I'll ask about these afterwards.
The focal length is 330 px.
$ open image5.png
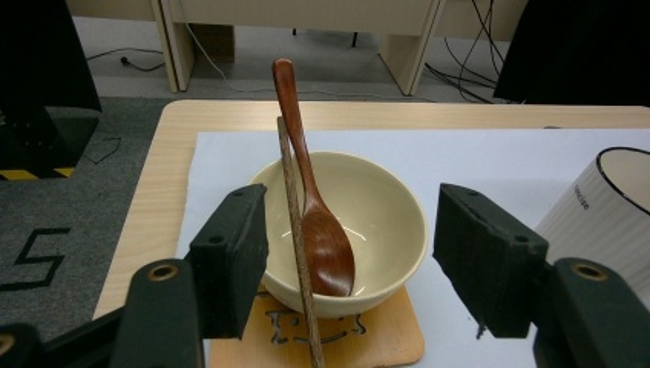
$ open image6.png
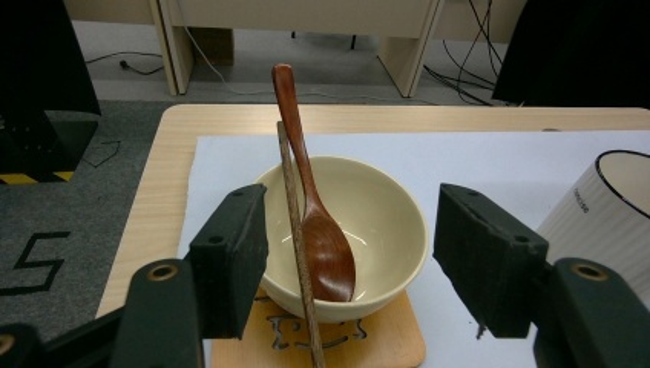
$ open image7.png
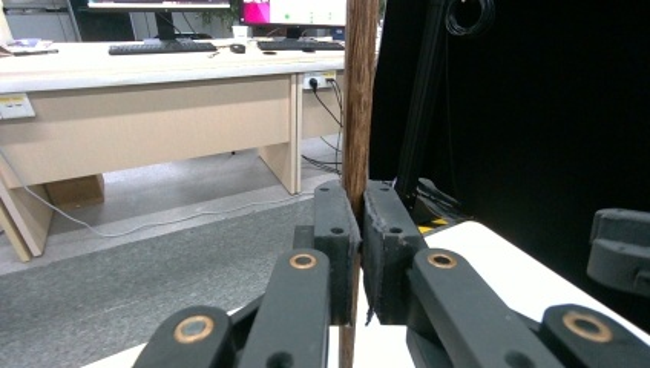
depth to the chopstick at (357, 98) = 9 cm.
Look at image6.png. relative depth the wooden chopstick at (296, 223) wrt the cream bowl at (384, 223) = -6 cm.
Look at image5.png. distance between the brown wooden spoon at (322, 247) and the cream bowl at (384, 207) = 6 cm.
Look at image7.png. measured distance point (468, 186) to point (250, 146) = 103 cm.
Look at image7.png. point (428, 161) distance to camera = 164 cm.
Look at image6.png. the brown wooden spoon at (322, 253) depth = 23 cm.
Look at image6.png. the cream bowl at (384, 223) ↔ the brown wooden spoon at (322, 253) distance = 6 cm.
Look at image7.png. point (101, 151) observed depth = 131 cm.
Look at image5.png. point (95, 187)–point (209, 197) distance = 107 cm.
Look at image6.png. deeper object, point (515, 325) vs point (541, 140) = Point (541, 140).
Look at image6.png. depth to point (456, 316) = 25 cm.
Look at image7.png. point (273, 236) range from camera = 155 cm.
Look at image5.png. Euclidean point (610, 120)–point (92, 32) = 248 cm.
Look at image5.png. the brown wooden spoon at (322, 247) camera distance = 23 cm.
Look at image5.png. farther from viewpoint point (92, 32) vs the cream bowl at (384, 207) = Point (92, 32).
